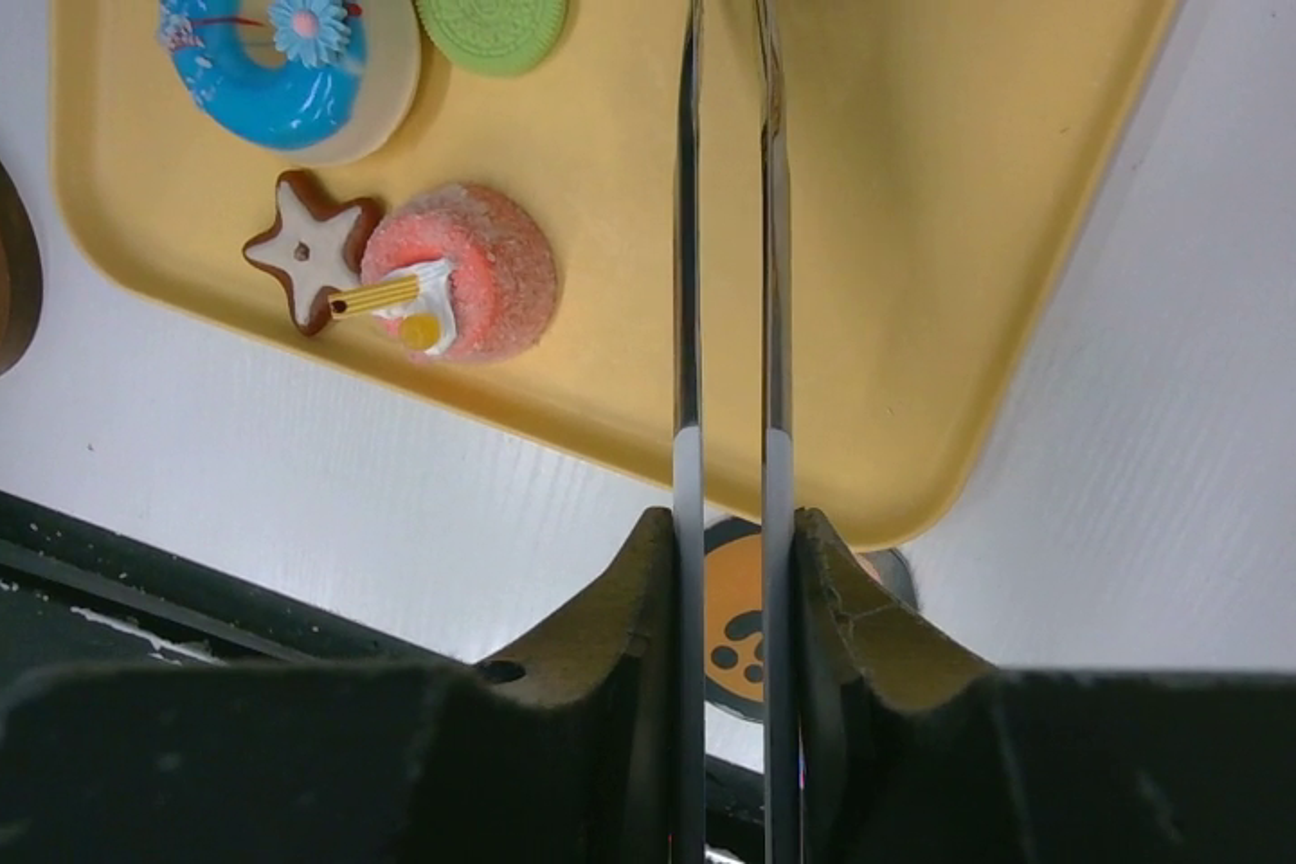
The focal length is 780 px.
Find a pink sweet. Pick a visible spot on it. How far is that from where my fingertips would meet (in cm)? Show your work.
Where the fingertips would meet: at (738, 522), depth ≈ 15.0 cm
Pink sweet: at (461, 224), depth ≈ 21.9 cm
Forward = object depth - fingertip depth = 21.9 - 15.0 = 6.9 cm
Right of the fingertips ≈ -7.9 cm
Down from the fingertips ≈ -7.6 cm
Straight-line distance = √(forward² + right² + down²) = √(6.9² + (-7.9)² + (-7.6)²) = 13.0 cm
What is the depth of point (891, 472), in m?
0.244
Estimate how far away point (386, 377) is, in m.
0.255
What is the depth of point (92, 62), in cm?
24.5
